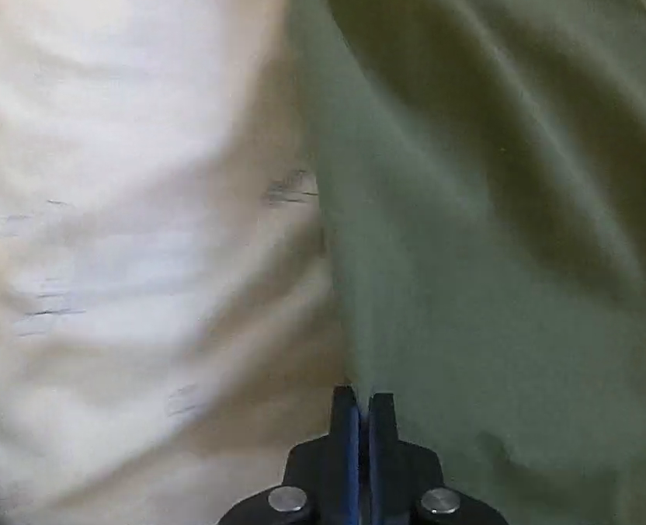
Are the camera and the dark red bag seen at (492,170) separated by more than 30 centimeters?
The camera can't see the dark red bag from here.
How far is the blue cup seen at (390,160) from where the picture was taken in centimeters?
I don't see any blue cup in this image.
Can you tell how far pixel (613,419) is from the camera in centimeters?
13.9 centimeters
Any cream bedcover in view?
Yes
